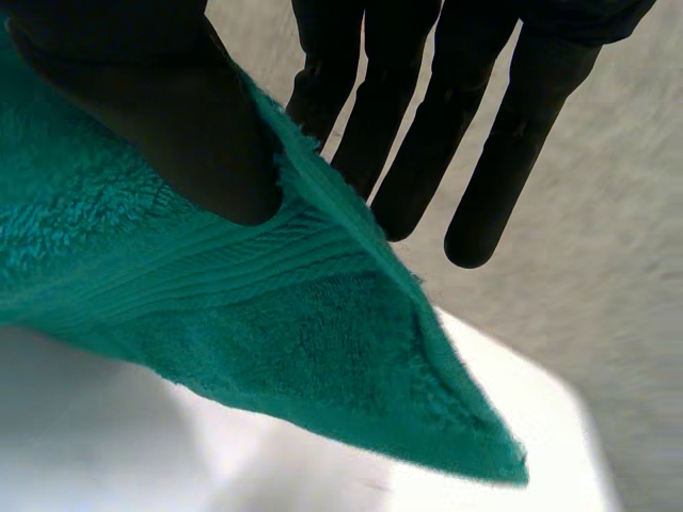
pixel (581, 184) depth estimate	21.6 inches
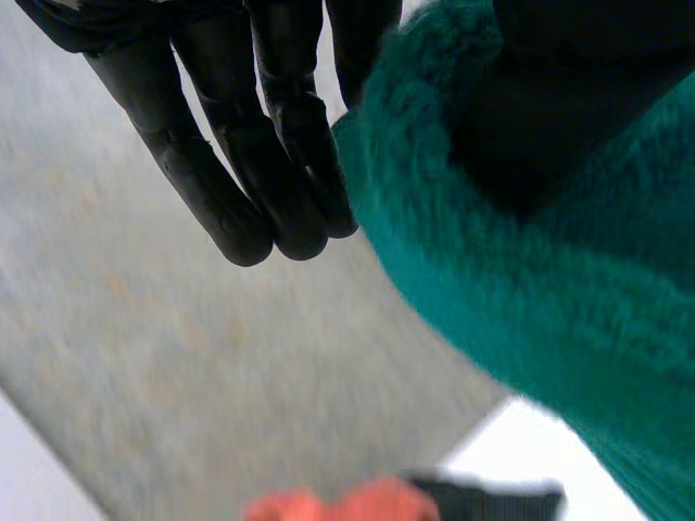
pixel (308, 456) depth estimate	27.7 inches
